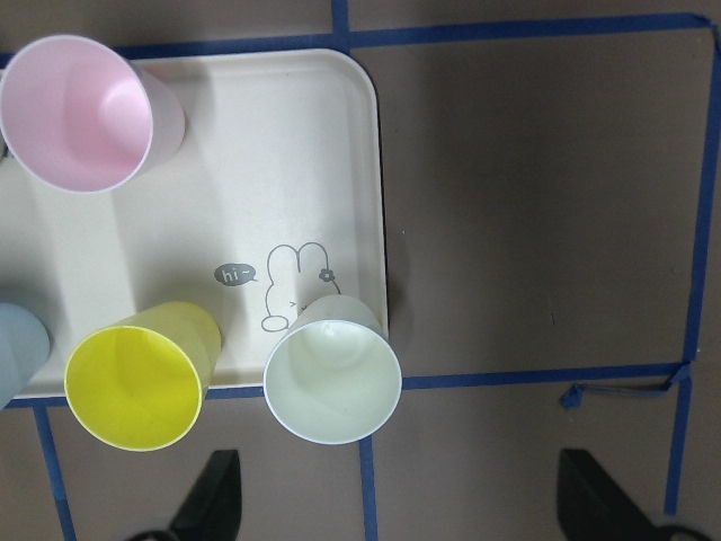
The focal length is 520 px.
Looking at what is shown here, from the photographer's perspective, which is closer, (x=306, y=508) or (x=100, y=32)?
(x=100, y=32)

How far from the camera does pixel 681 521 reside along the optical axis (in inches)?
16.35

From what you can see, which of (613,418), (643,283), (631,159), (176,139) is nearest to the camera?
(176,139)

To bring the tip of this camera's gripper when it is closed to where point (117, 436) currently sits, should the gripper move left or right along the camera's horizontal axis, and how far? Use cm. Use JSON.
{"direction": "left", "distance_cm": 15.3}

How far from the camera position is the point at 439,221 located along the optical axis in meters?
0.354

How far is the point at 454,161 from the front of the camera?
1.128 ft

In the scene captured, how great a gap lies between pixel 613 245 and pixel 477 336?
0.112 meters

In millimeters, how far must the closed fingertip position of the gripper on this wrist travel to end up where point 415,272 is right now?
212

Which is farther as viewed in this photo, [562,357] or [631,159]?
[562,357]

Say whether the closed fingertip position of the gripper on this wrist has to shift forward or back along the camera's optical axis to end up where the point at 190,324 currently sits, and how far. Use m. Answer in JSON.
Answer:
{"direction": "forward", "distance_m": 0.163}

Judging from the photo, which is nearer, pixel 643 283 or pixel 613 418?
pixel 643 283

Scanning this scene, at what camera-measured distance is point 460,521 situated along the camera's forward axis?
414mm

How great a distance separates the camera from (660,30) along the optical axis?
32.5 centimetres

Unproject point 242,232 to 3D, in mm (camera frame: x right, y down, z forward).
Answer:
(-82, -27, 353)

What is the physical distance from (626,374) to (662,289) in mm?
68

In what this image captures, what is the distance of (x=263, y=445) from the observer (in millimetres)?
395

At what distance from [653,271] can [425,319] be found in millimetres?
162

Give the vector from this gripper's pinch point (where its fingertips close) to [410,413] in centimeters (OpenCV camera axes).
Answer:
(2.3, 4.7, 23.0)

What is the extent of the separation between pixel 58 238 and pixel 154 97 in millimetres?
146

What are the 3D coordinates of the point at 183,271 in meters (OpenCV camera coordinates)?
(-0.124, -0.001, 0.360)

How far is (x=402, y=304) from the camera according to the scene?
1.212 ft

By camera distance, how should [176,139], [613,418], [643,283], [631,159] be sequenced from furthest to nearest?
[613,418], [643,283], [631,159], [176,139]

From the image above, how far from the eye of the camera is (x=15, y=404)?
1.260 feet

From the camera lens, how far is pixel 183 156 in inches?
13.38

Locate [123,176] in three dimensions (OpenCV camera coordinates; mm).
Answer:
(-138, -55, 300)

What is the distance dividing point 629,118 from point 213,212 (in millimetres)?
279

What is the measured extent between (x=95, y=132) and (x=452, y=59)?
225 millimetres
